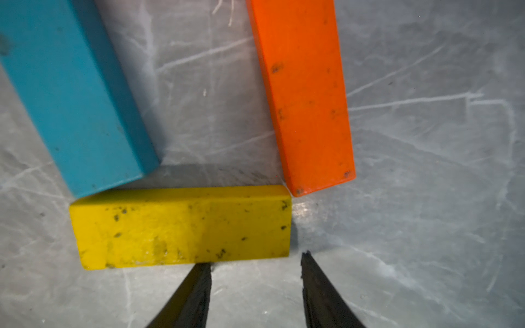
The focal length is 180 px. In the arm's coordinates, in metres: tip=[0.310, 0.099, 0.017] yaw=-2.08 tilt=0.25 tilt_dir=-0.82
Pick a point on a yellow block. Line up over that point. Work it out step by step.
Yellow block: at (135, 228)
Going straight down, the gripper lands at: (257, 254)
Gap right in the image ≈ -0.053 m
Gap up in the image ≈ 0.028 m
Image right, in the arm's axes = (cos(yaw), sin(yaw)) = (cos(-2.08), sin(-2.08)) = (-0.487, -0.873)
Image up, in the arm's axes = (-sin(yaw), cos(yaw)) = (0.873, -0.487)
Move = gap right × image right + gap up × image up = -0.053 × (-0.487, -0.873) + 0.028 × (0.873, -0.487) = (0.050, 0.033) m
Target = tip + move = (0.310, 0.099) + (0.050, 0.033) = (0.360, 0.132) m
Length of the move = √(0.050² + 0.033²) = 0.060 m
Lined up to begin with (within 0.02 m)? 0.060 ≥ 0.02, so no
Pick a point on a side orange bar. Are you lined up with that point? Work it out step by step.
Side orange bar: at (294, 26)
Going straight down, the gripper lands at: (257, 254)
Gap right in the image ≈ 0.012 m
Gap up in the image ≈ 0.100 m
Image right, in the arm's axes = (cos(yaw), sin(yaw)) = (cos(-2.08), sin(-2.08)) = (-0.487, -0.873)
Image up, in the arm's axes = (-sin(yaw), cos(yaw)) = (0.873, -0.487)
Move = gap right × image right + gap up × image up = 0.012 × (-0.487, -0.873) + 0.100 × (0.873, -0.487) = (0.081, -0.059) m
Target = tip + move = (0.310, 0.099) + (0.081, -0.059) = (0.391, 0.040) m
Length of the move = √(0.081² + (-0.059)²) = 0.100 m
Lined up (within 0.02 m)? 0.100 ≥ 0.02, so no
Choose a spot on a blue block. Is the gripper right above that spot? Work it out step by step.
Blue block: at (59, 60)
Going straight down, the gripper lands at: (257, 254)
Gap right in the image ≈ -0.069 m
Gap up in the image ≈ 0.087 m
Image right, in the arm's axes = (cos(yaw), sin(yaw)) = (cos(-2.08), sin(-2.08)) = (-0.487, -0.873)
Image up, in the arm's axes = (-sin(yaw), cos(yaw)) = (0.873, -0.487)
Move = gap right × image right + gap up × image up = -0.069 × (-0.487, -0.873) + 0.087 × (0.873, -0.487) = (0.110, 0.018) m
Target = tip + move = (0.310, 0.099) + (0.110, 0.018) = (0.420, 0.117) m
Length of the move = √(0.110² + 0.018²) = 0.111 m
Lined up (within 0.02 m)? 0.111 ≥ 0.02, so no
